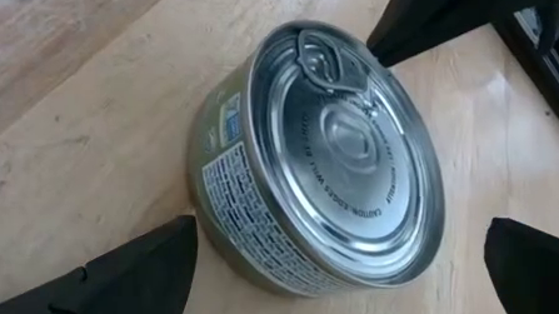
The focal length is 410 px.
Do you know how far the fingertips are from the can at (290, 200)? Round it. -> 2 centimeters.
